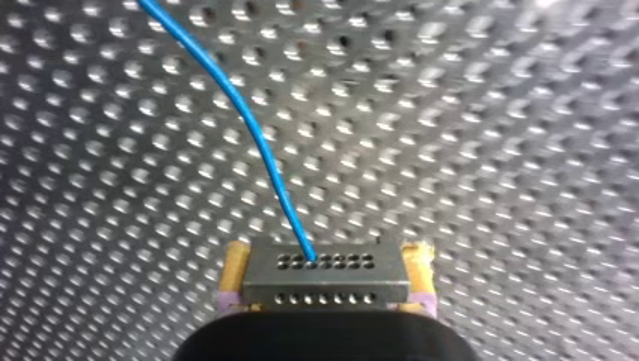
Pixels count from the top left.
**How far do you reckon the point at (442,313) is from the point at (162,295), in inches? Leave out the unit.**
7.5

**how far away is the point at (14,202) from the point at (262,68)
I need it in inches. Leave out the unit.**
7.4

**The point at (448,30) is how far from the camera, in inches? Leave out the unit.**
7.7

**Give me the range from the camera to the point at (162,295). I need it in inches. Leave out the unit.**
12.5

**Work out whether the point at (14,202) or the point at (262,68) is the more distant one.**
point at (14,202)

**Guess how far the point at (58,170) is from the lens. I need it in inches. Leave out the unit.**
10.3

